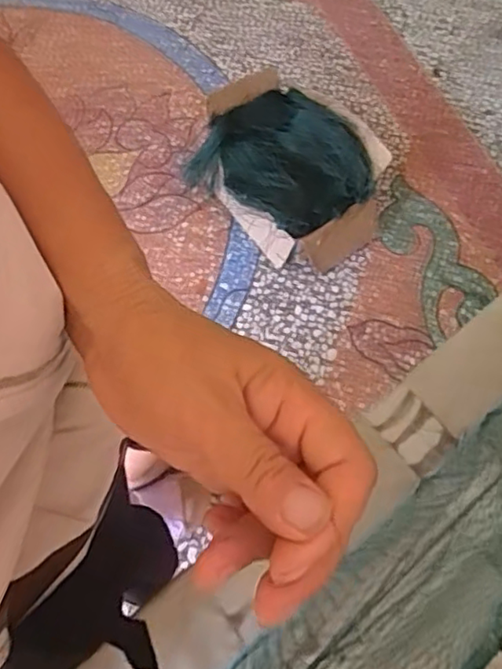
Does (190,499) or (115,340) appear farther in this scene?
(190,499)

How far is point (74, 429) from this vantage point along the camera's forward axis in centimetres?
34.5

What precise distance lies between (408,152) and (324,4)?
0.52 m

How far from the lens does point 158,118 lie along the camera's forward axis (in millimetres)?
1415

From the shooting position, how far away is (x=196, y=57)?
1469mm

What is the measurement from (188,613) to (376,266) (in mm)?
952

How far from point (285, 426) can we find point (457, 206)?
49.92 inches

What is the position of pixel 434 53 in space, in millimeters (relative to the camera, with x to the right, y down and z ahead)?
(506, -769, 1498)

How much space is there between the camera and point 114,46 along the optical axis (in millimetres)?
1484

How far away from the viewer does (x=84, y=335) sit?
0.25m

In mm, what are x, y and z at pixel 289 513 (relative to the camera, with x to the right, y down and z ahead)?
(13, 55, 209)

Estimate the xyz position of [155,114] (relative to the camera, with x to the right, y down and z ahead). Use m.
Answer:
(-0.243, -0.557, 1.420)

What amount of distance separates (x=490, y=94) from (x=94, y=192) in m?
1.48

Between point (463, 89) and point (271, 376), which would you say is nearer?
point (271, 376)

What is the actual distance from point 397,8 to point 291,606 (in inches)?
67.21

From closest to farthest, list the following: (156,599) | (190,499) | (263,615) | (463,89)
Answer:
(263,615) → (156,599) → (190,499) → (463,89)

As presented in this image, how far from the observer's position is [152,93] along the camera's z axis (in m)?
1.44

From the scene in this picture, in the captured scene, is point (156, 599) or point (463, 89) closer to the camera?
point (156, 599)

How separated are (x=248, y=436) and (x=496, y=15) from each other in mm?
1775

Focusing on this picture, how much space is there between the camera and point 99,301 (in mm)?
238

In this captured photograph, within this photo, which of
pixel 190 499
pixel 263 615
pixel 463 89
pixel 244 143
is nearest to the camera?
pixel 263 615

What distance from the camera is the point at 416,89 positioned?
4.746 feet

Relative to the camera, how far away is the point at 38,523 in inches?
13.04
